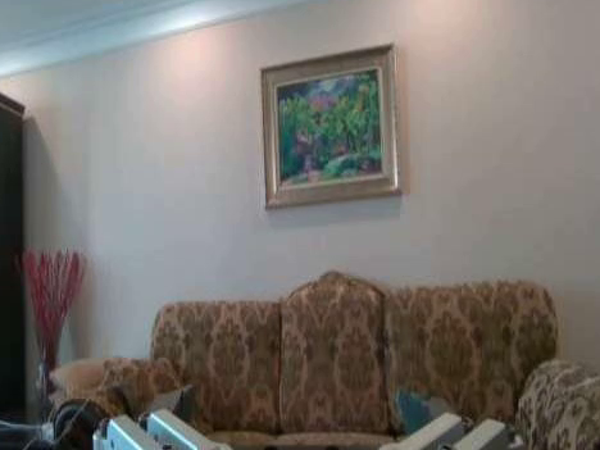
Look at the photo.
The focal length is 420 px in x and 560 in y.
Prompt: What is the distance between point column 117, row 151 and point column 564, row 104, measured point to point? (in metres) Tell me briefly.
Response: 2.64 m

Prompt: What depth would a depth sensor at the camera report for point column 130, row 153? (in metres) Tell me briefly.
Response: Estimated at 2.73 m.

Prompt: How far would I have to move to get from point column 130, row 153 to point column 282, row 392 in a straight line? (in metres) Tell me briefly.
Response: Roughly 1.59 m in a straight line.

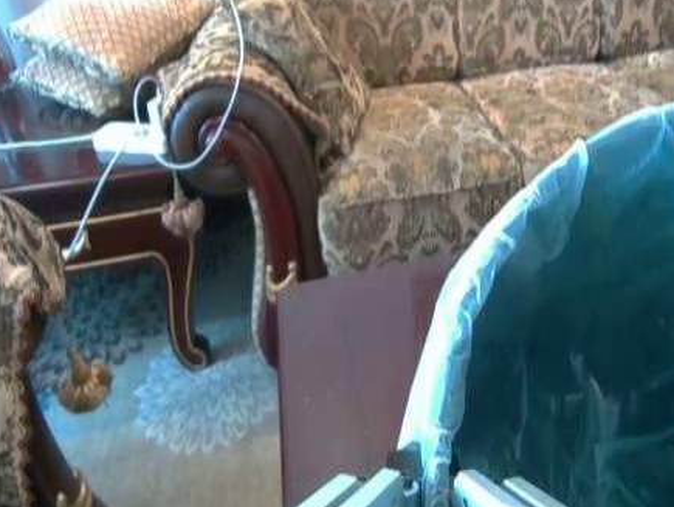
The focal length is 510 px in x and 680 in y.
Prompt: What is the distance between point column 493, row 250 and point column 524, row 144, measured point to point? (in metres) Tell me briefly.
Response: 1.16 m

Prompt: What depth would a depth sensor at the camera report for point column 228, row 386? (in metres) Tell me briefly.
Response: Estimated at 1.45 m.

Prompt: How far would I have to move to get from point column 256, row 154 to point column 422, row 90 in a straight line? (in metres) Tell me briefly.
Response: Roughly 0.65 m in a straight line.

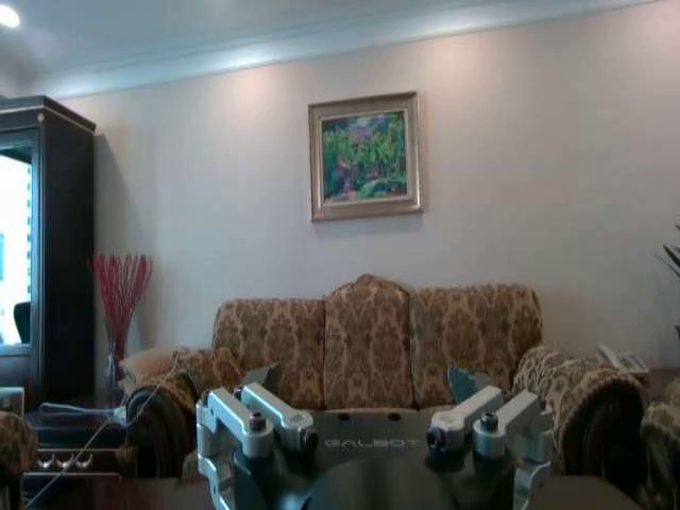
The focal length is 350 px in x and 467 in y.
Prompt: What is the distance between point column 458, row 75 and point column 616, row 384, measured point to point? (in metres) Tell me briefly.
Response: 1.72 m

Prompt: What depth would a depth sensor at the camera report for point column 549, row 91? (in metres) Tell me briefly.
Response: Estimated at 2.29 m.

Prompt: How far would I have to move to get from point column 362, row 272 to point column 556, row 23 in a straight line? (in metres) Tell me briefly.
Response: Roughly 1.82 m in a straight line.

